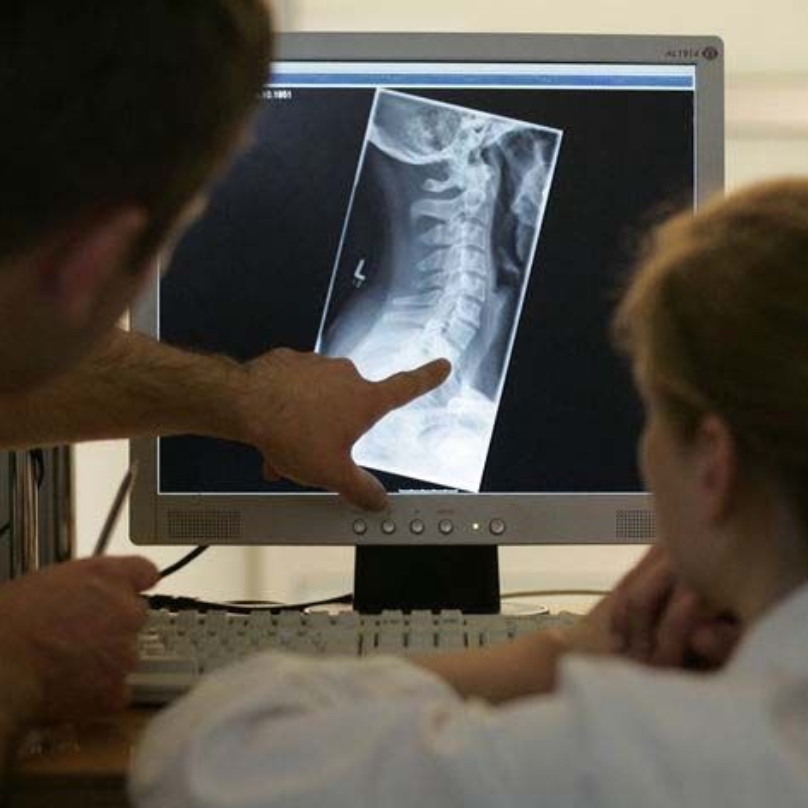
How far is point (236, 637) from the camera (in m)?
1.40
